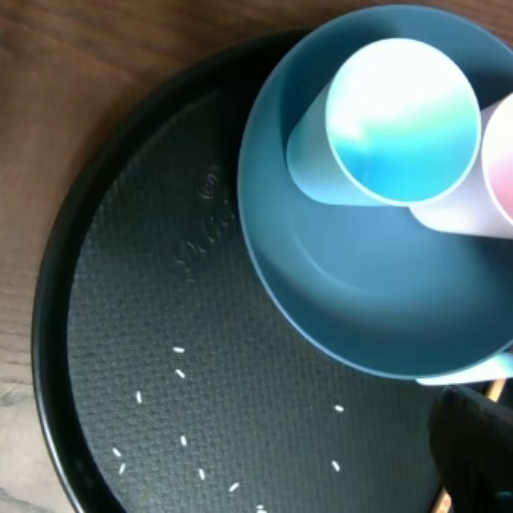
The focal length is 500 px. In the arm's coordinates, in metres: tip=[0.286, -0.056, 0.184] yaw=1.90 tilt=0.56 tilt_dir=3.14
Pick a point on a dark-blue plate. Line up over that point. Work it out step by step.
Dark-blue plate: at (411, 300)
Where the gripper would land: (130, 320)
Error right in the image ≈ 0.169 m
Error up in the image ≈ 0.012 m
Image right, in the arm's axes = (cos(yaw), sin(yaw)) = (cos(1.90), sin(1.90)) = (-0.323, 0.946)
Image up, in the arm's axes = (-sin(yaw), cos(yaw)) = (-0.946, -0.323)
Move = error right · image right + error up · image up = 0.169 · (-0.323, 0.946) + 0.012 · (-0.946, -0.323) = (-0.066, 0.156) m
Goal = tip + move = (0.286, -0.056) + (-0.066, 0.156) = (0.220, 0.100) m
Distance to move = √((-0.066)² + 0.156²) = 0.169 m
Already lined up (within 0.02 m)? 0.169 ≥ 0.02, so no
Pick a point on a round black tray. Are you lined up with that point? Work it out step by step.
Round black tray: at (150, 290)
Where the gripper would land: (130, 320)
Error right in the image ≈ 0.011 m
Error up in the image ≈ 0.017 m
Image right, in the arm's axes = (cos(yaw), sin(yaw)) = (cos(1.90), sin(1.90)) = (-0.323, 0.946)
Image up, in the arm's axes = (-sin(yaw), cos(yaw)) = (-0.946, -0.323)
Move = error right · image right + error up · image up = 0.011 · (-0.323, 0.946) + 0.017 · (-0.946, -0.323) = (-0.020, 0.005) m
Goal = tip + move = (0.286, -0.056) + (-0.020, 0.005) = (0.266, -0.051) m
Distance to move = √((-0.020)² + 0.005²) = 0.021 m
Lined up (within 0.02 m)? 0.021 ≥ 0.02, so no
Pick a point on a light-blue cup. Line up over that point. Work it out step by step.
Light-blue cup: at (383, 144)
Where the gripper would land: (130, 320)
Error right in the image ≈ 0.132 m
Error up in the image ≈ 0.099 m
Image right, in the arm's axes = (cos(yaw), sin(yaw)) = (cos(1.90), sin(1.90)) = (-0.323, 0.946)
Image up, in the arm's axes = (-sin(yaw), cos(yaw)) = (-0.946, -0.323)
Move = error right · image right + error up · image up = 0.132 · (-0.323, 0.946) + 0.099 · (-0.946, -0.323) = (-0.136, 0.093) m
Goal = tip + move = (0.286, -0.056) + (-0.136, 0.093) = (0.150, 0.037) m
Distance to move = √((-0.136)² + 0.093²) = 0.165 m
Already lined up (within 0.02 m)? 0.165 ≥ 0.02, so no
